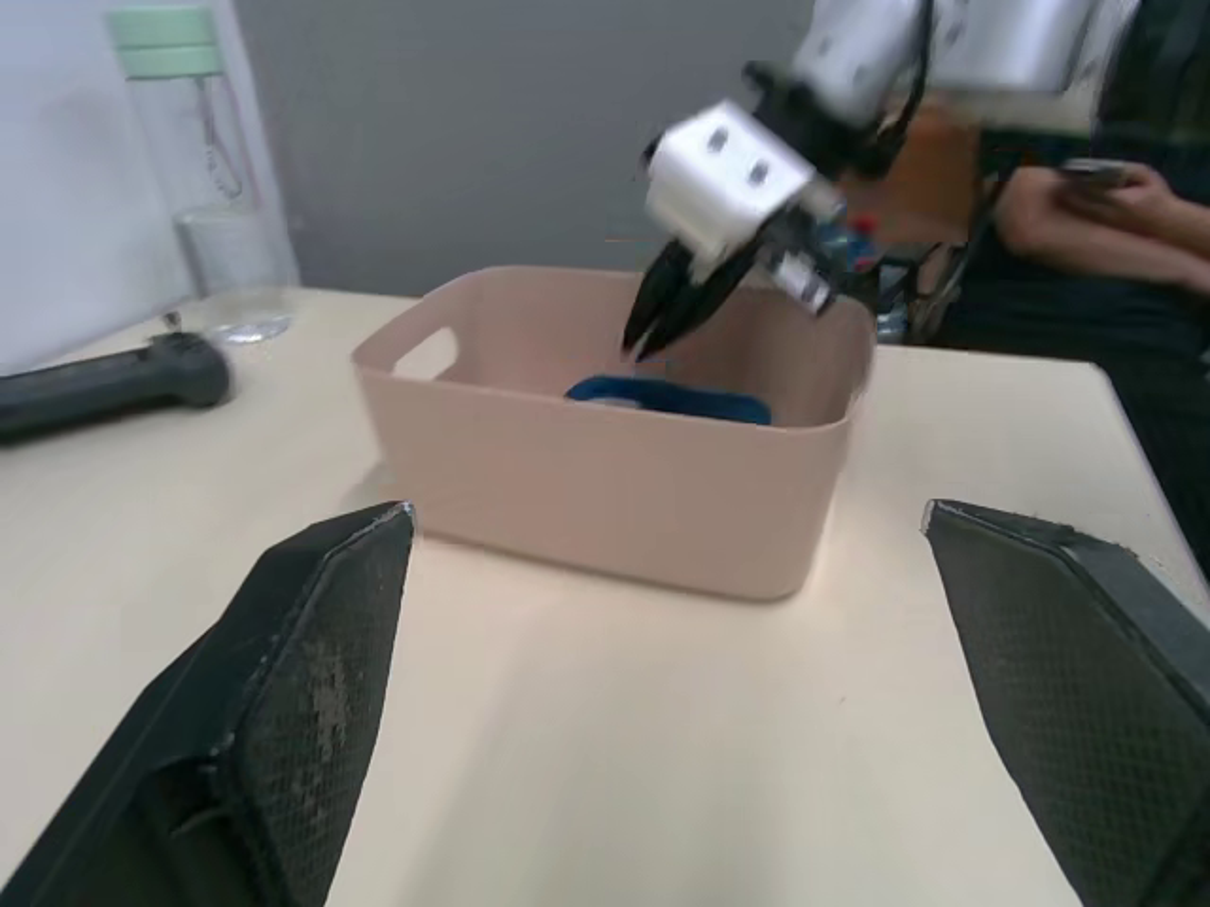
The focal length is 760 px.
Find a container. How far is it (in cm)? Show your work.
Position in the image: (165, 46)
Edges: (158, 183), (248, 159)
Apparent span = √((248 − 158)² + (183 − 159)²) = 93 px
Physical span ≈ 7.4 cm
Distance from the camera = focal length × physical span / apparent span = 760 × 7.4 / 93 = 60.5 cm
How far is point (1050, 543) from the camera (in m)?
0.08
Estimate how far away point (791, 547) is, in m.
0.32
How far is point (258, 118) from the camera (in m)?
0.82
